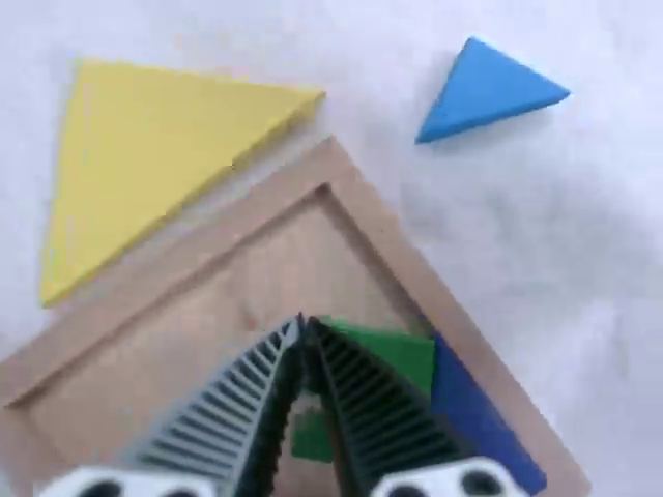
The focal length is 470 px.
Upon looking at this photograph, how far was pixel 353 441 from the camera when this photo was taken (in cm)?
8.6

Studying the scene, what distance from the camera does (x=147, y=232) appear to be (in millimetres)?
129

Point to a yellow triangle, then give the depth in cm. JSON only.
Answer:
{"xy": [146, 155], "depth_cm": 12.7}

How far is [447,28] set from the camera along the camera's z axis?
145mm

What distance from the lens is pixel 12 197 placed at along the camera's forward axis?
131mm

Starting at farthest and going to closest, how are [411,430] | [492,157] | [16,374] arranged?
[492,157] → [16,374] → [411,430]

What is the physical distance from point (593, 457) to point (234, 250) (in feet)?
0.393

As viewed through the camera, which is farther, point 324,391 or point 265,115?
point 265,115

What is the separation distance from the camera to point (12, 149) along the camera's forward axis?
0.435 ft

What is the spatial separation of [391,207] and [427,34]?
55mm

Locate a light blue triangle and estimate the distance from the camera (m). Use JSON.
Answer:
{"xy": [487, 92], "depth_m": 0.135}

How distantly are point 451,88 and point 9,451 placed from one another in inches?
6.00

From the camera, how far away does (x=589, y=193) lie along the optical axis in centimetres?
14.4

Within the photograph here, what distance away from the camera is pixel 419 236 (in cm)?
13.9

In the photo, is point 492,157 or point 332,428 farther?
point 492,157

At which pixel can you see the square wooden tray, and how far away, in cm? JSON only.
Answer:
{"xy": [385, 241], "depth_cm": 13.0}

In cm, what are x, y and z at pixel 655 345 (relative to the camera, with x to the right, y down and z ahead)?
(9.7, 2.9, 14.1)

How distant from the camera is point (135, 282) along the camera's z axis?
0.124 meters

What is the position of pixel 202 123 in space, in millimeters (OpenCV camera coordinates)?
(-35, -34, 128)

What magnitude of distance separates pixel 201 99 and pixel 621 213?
0.129 meters
